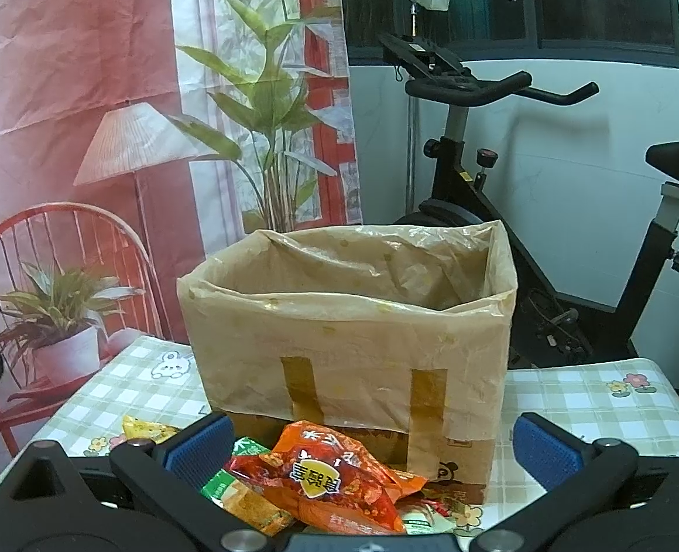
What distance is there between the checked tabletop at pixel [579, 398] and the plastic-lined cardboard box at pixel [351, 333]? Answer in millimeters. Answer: approximately 372 millimeters
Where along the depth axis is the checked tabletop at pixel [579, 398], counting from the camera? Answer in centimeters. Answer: approximately 50.8 centimeters
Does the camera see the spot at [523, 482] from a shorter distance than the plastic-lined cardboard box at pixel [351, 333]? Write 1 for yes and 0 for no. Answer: 0
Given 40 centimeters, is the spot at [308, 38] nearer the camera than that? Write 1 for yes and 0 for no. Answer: 0
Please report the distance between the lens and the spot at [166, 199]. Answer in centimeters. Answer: approximately 79.4 centimeters
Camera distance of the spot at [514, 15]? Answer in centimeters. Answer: approximately 134.1 centimeters
